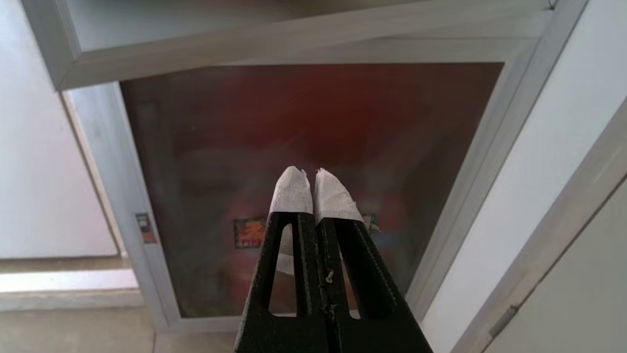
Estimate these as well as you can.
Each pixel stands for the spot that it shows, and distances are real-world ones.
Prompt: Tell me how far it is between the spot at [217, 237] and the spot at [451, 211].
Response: About 464 millimeters.

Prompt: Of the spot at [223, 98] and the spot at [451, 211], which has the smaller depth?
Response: Going with the spot at [223, 98].

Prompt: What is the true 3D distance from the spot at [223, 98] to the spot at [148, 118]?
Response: Looks like 120 millimeters.

